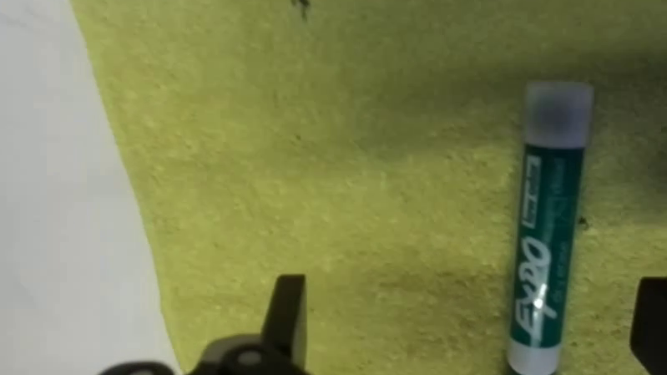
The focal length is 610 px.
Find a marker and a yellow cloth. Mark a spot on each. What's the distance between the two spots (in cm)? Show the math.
Marker: pixel (559, 101), depth ≈ 18.0 cm
Yellow cloth: pixel (315, 126), depth ≈ 20.2 cm
Gap across the image ≈ 7.3 cm
Depth gap = 20.2 - 18.0 = 2.2 cm
Straight-line distance = √(gap across the image² + depth gap²) = √(7.3² + 2.2²) = 7.6 cm
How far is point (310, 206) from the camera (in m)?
0.211
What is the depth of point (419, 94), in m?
0.193
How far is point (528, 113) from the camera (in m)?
0.186
